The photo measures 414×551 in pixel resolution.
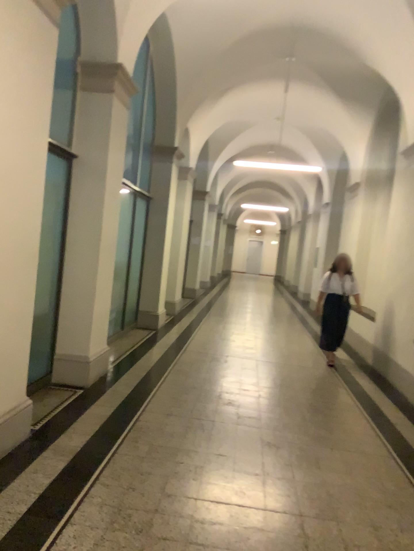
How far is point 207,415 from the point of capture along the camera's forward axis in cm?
392

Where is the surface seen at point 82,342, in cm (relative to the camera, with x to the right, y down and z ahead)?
(-120, 71, 441)

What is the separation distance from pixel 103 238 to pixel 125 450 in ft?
6.72

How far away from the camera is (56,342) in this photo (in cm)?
442

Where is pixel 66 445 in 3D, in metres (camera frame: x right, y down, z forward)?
(-0.95, 1.20, 3.09)

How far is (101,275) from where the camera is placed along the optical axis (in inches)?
175

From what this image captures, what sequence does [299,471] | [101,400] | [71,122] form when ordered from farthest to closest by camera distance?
1. [71,122]
2. [101,400]
3. [299,471]

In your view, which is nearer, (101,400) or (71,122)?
(101,400)

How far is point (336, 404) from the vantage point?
448 centimetres

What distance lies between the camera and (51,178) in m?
4.27

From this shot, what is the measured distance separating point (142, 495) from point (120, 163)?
3278 mm

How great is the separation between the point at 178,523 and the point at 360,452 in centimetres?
171

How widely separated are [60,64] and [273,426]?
3.75m

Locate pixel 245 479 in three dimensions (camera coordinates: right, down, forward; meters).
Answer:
(0.25, 1.33, 2.87)

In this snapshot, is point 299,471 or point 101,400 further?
point 101,400

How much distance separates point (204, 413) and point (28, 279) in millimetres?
1927

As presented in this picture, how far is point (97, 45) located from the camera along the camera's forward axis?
4.25 metres

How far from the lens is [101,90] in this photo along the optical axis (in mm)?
4336

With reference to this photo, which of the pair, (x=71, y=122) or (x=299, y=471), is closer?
(x=299, y=471)

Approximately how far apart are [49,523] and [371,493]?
1922 millimetres

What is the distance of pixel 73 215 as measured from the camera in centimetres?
434

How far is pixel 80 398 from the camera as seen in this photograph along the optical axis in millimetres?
4008

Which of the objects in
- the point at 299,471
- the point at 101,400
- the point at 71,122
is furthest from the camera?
the point at 71,122
